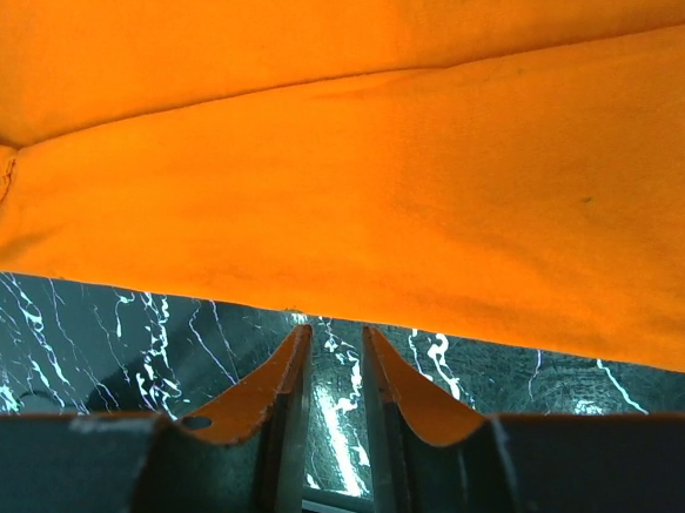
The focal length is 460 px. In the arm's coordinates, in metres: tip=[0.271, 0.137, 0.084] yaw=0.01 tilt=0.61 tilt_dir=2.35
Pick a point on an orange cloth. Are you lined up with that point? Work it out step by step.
Orange cloth: pixel (468, 163)
Where the gripper would land if lowered vertically: (404, 260)
Error right in the picture ≈ 0.023 m
Error up in the picture ≈ 0.045 m
Picture right, in the arm's axes = (cos(yaw), sin(yaw)) = (cos(0.01), sin(0.01)) = (1.000, 0.010)
Picture up, in the arm's axes = (-sin(yaw), cos(yaw)) = (-0.010, 1.000)
Move = error right * picture right + error up * picture up = 0.023 * (1.000, 0.010) + 0.045 * (-0.010, 1.000) = (0.023, 0.045) m
Target = tip + move = (0.271, 0.137) + (0.023, 0.045) = (0.294, 0.182) m
Length of the move = sqrt(0.023^2 + 0.045^2) = 0.051 m
Lined up (within 0.02 m)? 0.051 >= 0.02, so no
